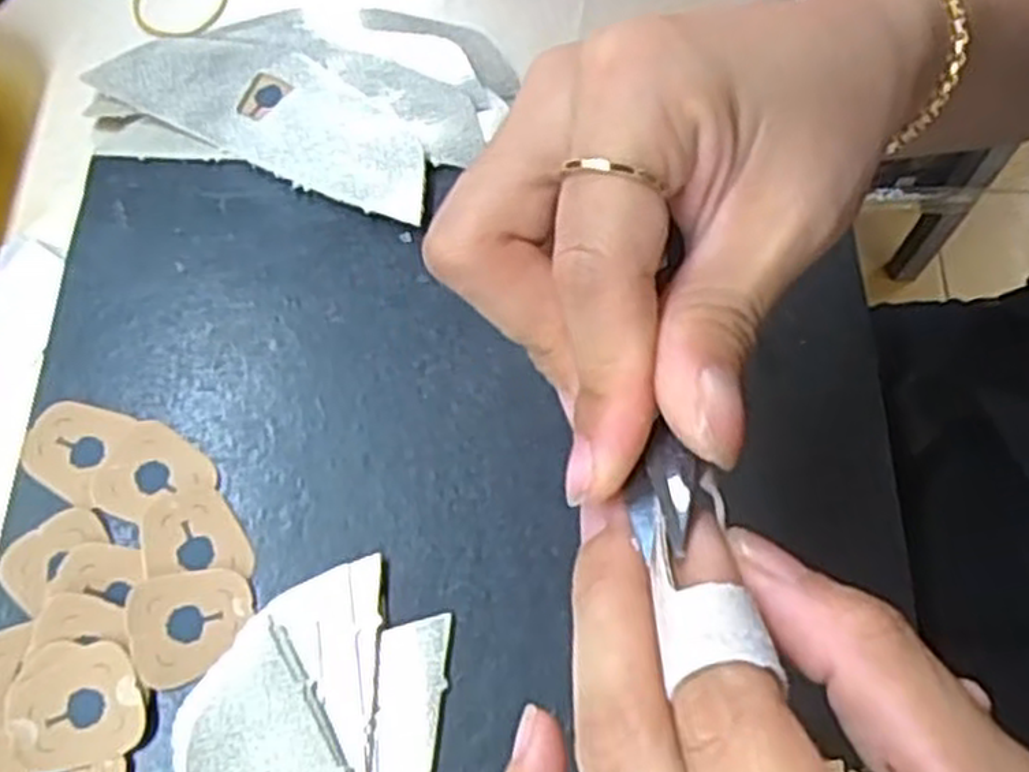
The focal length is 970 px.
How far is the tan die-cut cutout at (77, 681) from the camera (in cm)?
29.5
